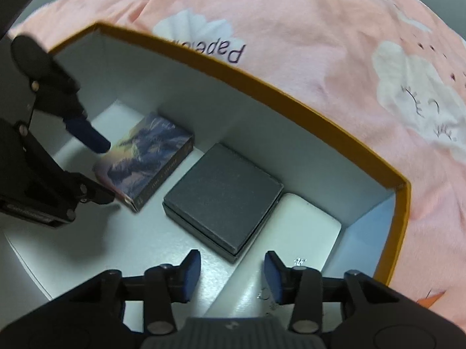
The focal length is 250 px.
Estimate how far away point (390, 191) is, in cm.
12.0
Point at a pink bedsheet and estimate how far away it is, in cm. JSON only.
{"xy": [352, 46], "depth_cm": 15.7}
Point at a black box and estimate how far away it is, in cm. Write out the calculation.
Pixel: (223, 199)
Edge pixels: (194, 235), (249, 162)
Apparent size = sqrt((249 - 194)^2 + (235 - 162)^2) = 91 px
True size: about 6.3 cm
Depth = focal length * true size / apparent size = 250 * 6.3 / 91 = 17.3 cm
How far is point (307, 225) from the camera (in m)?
0.16
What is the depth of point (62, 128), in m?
0.18
